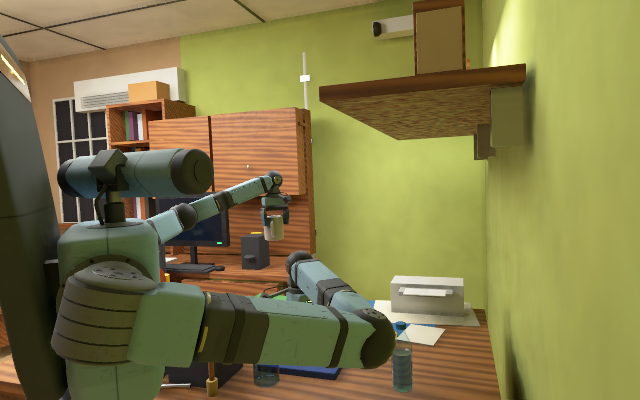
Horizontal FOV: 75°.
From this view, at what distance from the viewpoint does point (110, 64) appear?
15.611 ft

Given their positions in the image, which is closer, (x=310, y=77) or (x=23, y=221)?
(x=23, y=221)

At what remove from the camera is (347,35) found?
3881 mm

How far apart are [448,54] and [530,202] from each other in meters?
0.562

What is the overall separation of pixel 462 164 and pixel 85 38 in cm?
403.2

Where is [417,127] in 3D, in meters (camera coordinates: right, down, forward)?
(0.543, -0.404, 2.333)

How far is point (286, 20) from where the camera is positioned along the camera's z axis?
4.059 meters

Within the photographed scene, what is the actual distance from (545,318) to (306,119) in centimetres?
293.3

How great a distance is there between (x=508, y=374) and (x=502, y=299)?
15.48 inches

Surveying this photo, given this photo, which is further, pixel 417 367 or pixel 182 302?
pixel 417 367

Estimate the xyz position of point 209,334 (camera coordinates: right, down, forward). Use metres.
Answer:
(-0.151, 0.184, 0.574)

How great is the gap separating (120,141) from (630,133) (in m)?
4.545

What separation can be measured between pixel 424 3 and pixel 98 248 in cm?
130.2

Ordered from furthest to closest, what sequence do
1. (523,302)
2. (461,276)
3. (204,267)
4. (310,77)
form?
(310,77), (461,276), (204,267), (523,302)

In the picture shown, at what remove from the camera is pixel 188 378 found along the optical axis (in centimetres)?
145.4

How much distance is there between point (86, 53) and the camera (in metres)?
4.857

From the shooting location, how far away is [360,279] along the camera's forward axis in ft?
13.098

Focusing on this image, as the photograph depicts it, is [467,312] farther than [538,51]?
Yes

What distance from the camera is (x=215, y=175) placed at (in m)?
3.846

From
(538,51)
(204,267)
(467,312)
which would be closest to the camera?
(538,51)

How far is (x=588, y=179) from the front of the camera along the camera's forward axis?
28.03 inches

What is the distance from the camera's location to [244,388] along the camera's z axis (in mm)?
1422

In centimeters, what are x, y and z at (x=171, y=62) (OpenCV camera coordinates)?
(-159.6, -147.8, 450.1)
